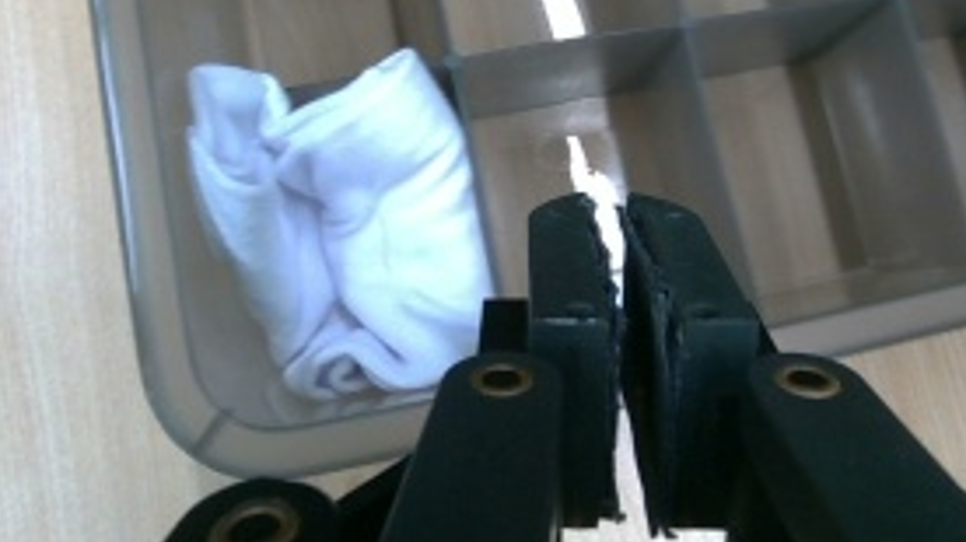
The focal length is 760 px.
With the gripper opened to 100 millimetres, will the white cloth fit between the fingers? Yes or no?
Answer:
yes
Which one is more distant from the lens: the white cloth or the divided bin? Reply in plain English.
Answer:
It's the white cloth.
